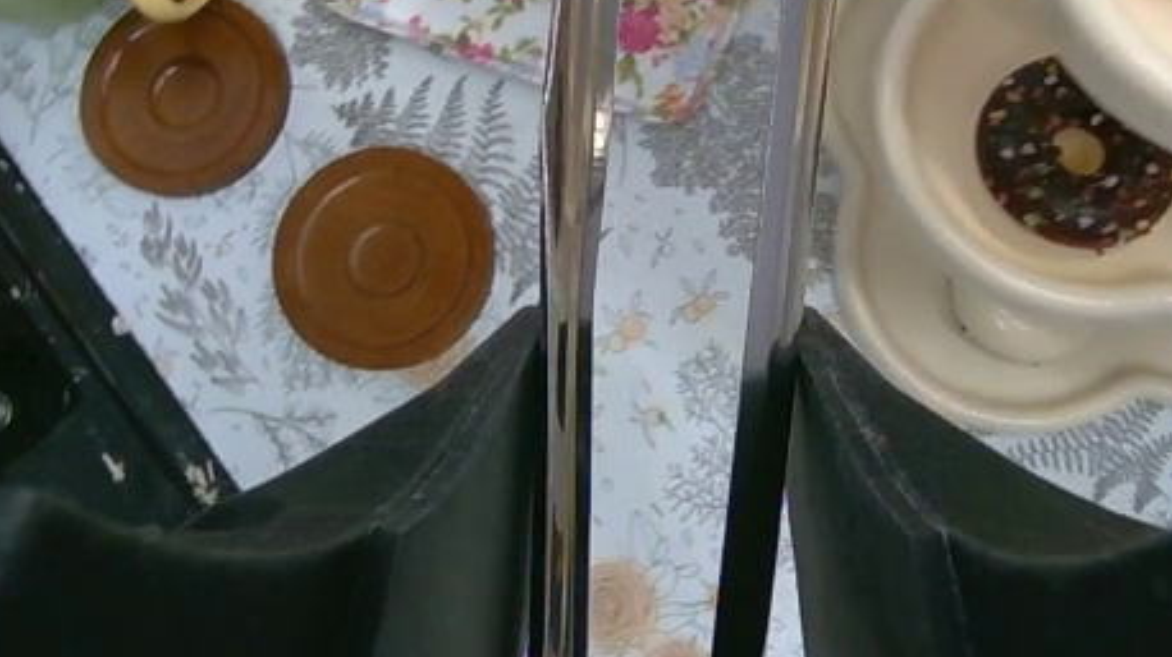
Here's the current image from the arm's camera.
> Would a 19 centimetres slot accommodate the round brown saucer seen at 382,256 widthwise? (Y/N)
Y
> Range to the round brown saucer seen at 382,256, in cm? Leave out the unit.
49.2
